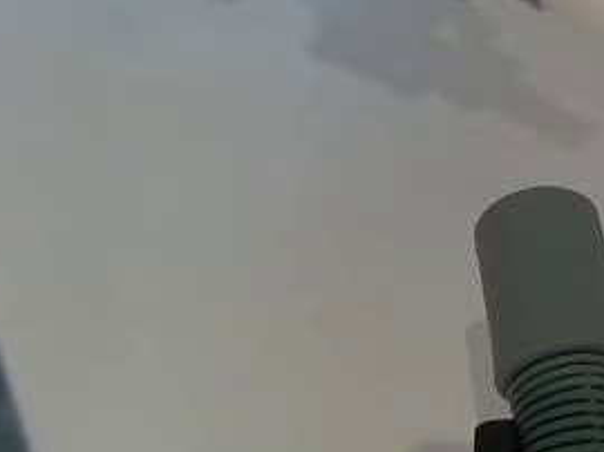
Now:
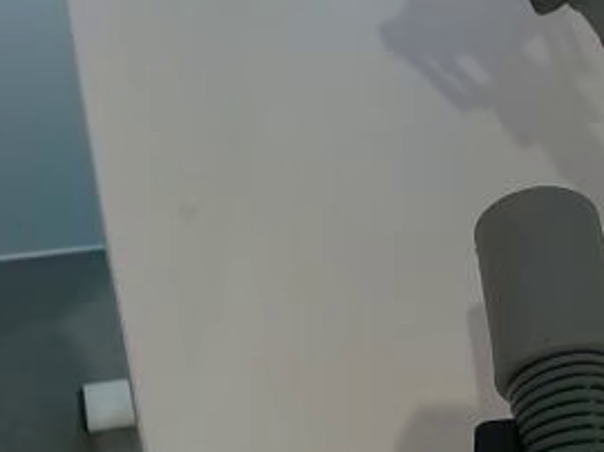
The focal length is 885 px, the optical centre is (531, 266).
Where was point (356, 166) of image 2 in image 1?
[233, 199]
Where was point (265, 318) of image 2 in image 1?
[160, 361]
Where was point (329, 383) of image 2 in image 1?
[232, 412]
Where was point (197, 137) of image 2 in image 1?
[70, 196]
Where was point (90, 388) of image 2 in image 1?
out of view
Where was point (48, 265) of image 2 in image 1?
out of view
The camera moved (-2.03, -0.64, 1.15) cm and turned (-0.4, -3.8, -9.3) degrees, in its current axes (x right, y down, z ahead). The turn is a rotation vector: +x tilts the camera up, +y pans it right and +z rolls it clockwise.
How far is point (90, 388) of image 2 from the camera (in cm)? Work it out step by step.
Match in image 1: out of view, so can't triangulate
Estimated depth ≈ 120.2 cm
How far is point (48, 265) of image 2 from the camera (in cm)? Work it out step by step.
Match in image 1: out of view, so can't triangulate
Estimated depth ≈ 133.3 cm
